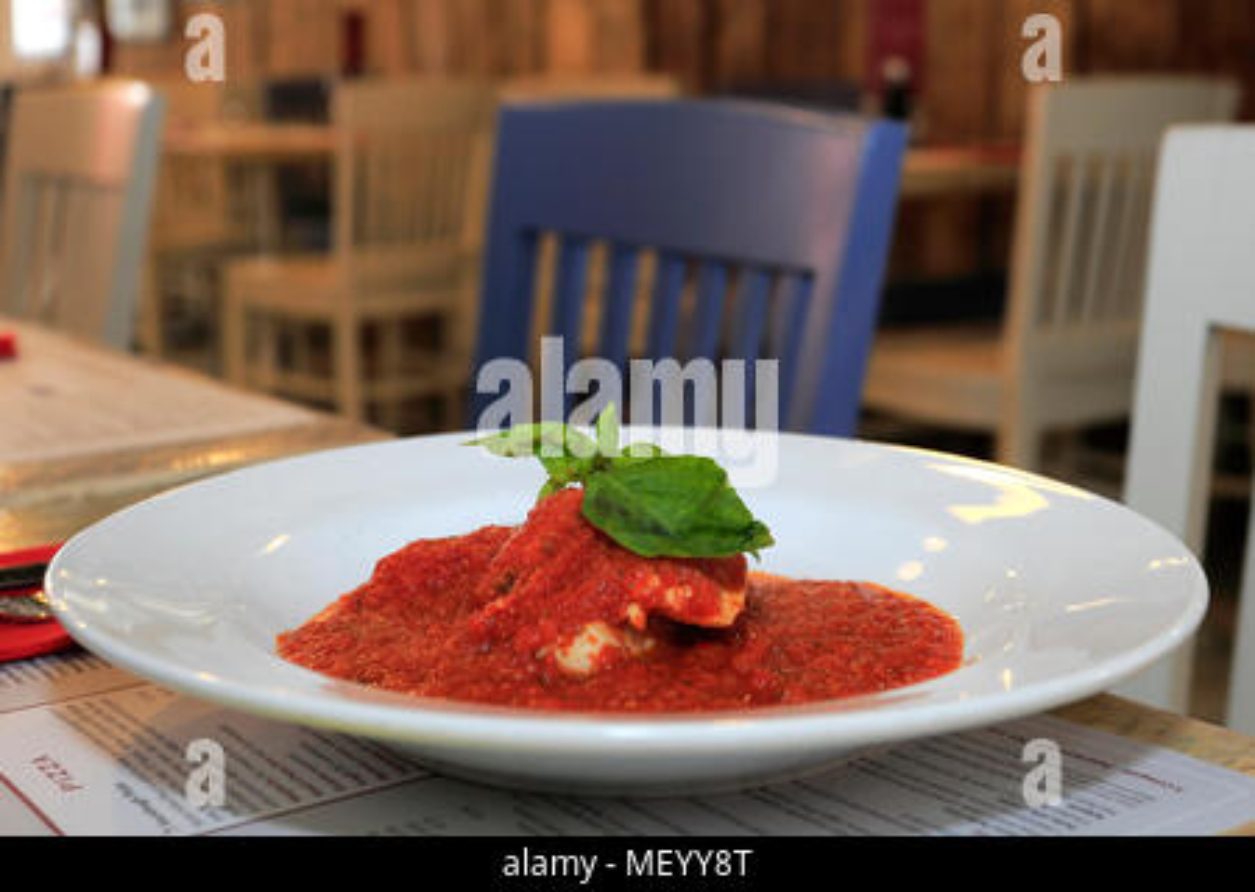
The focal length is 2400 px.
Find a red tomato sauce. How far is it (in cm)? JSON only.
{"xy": [659, 603], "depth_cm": 56.8}
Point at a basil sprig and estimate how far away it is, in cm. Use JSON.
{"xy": [640, 489], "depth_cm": 57.2}
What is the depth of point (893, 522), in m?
0.692
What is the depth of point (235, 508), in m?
0.688
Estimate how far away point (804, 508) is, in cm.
70.9
